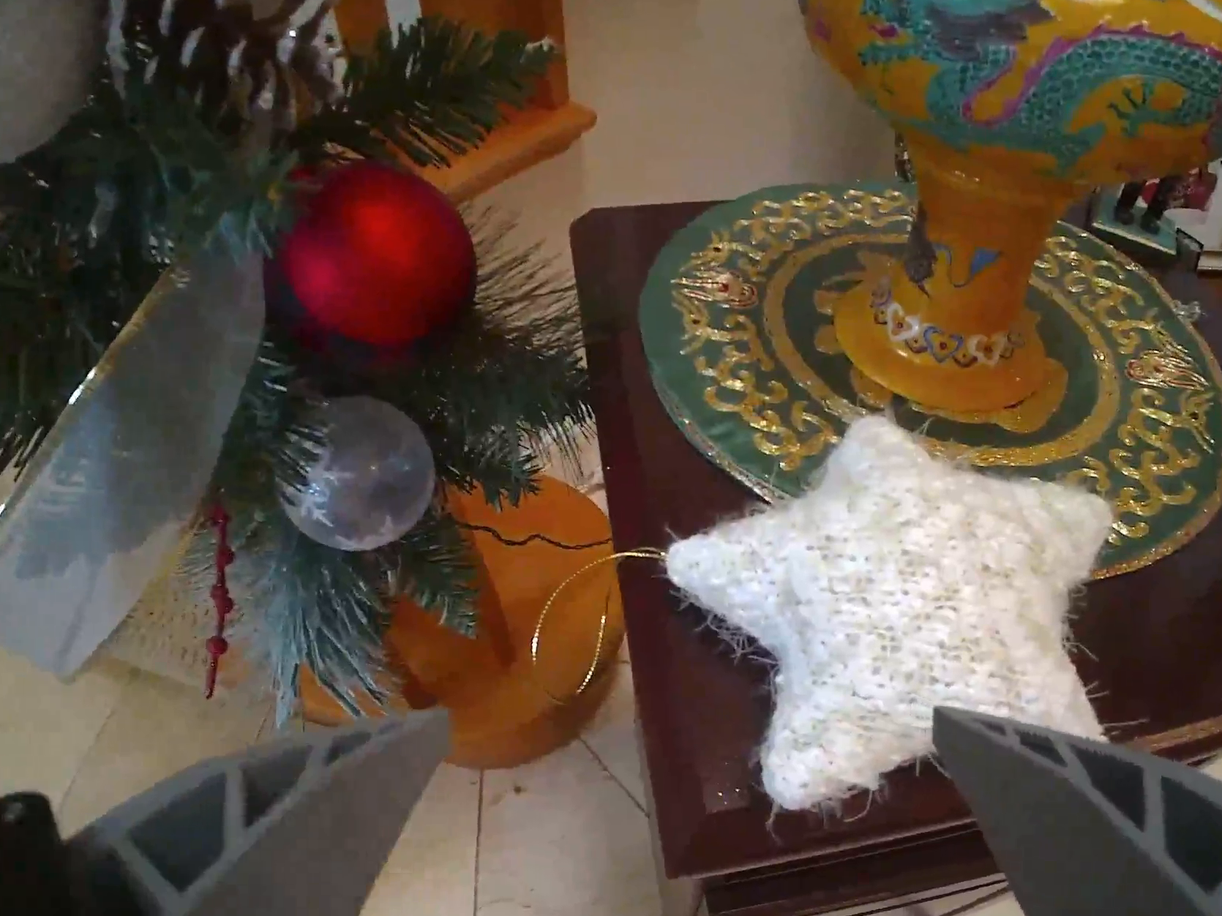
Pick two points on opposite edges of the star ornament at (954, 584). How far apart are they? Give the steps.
Physical size ≈ 10.1 cm
Opposite edges: (748, 635), (1100, 549)
Size in pixels = √((1100 − 748)² + (635 − 549)²) = 362 px
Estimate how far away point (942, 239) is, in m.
0.25
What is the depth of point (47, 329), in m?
0.20
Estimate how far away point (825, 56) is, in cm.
19.9
